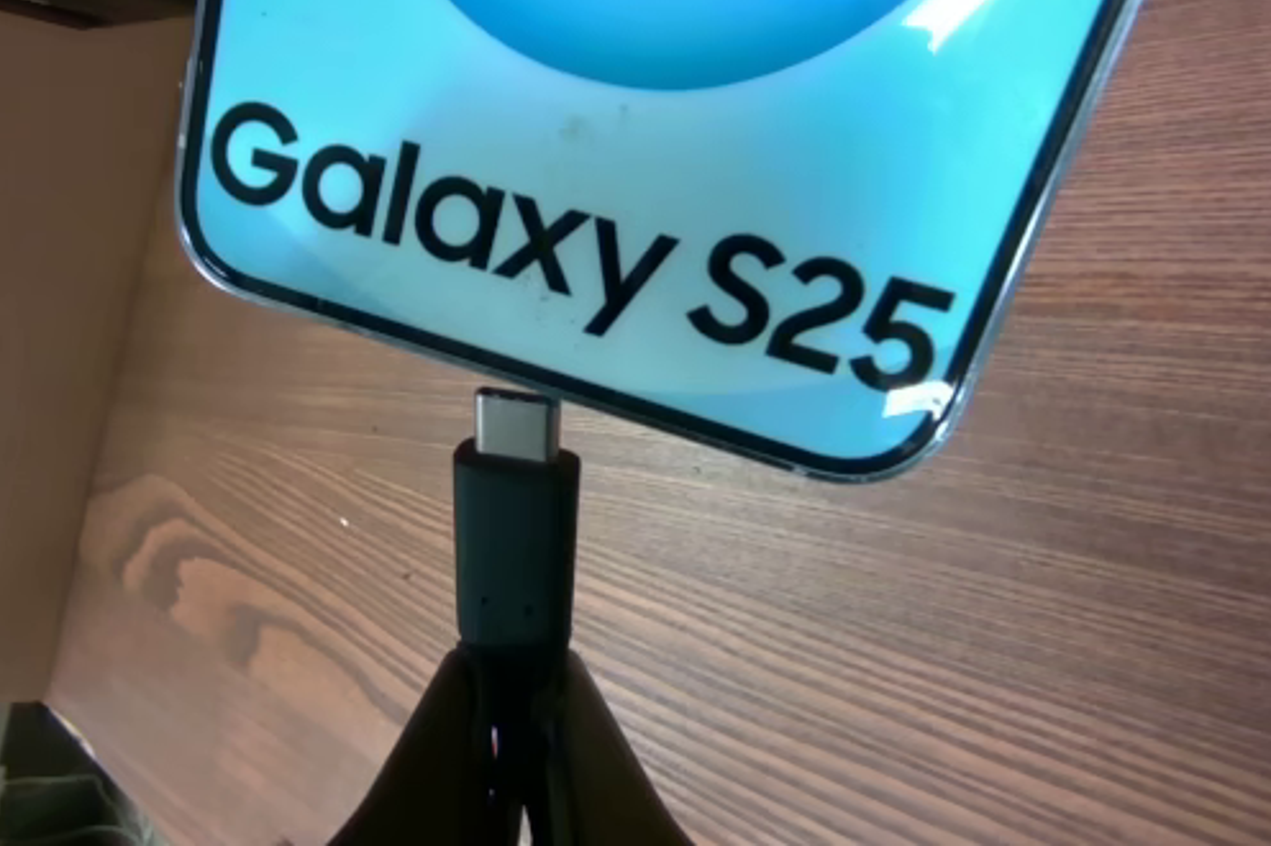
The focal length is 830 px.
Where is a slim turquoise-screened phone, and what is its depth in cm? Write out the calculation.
Location: (652, 155)
Edges: (178, 202), (1051, 202)
Span in pixels = 1051 - 178 = 873 px
Real span ≈ 8.6 cm
Depth = focal length · real span / span in pixels = 830 · 8.6 / 873 = 8.2 cm
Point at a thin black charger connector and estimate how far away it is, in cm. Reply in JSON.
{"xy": [521, 526], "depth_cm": 8.5}
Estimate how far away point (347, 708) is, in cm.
47.8
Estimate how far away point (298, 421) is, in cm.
56.1
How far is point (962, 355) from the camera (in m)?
0.078
